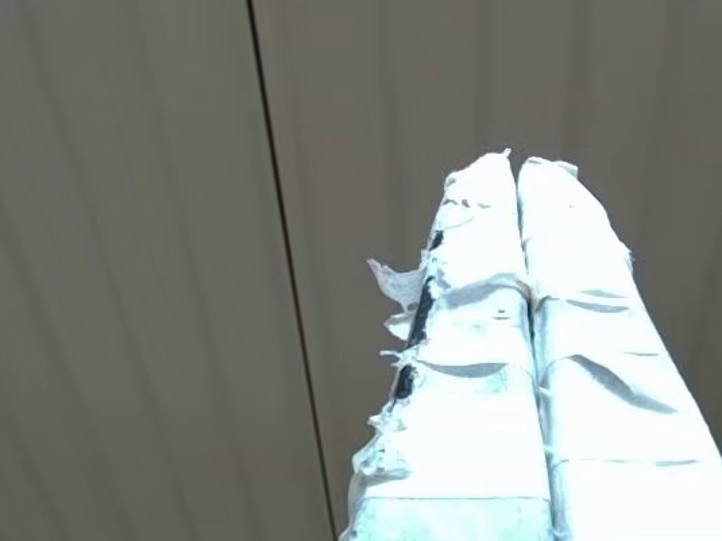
* **pixel (258, 377) or pixel (284, 57) nearer camera:** pixel (284, 57)
* **sensor-to-pixel (289, 278) distance:** 19.4 in
* **pixel (134, 150) → pixel (77, 216) length:** 2.1 in
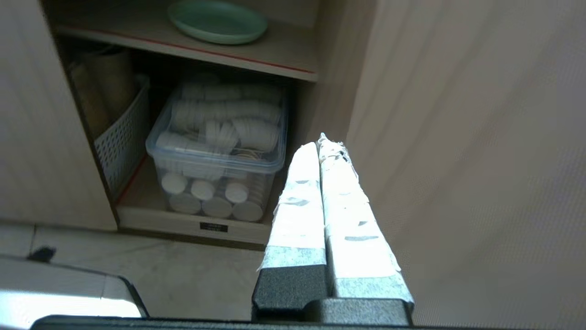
* **pixel (277, 86) or pixel (494, 115) nearer camera:** pixel (494, 115)
* **sensor-to-dish near (218, 21) distance:** 25.2 in
* **pixel (29, 146) → the dish near (218, 21) length:** 17.3 in
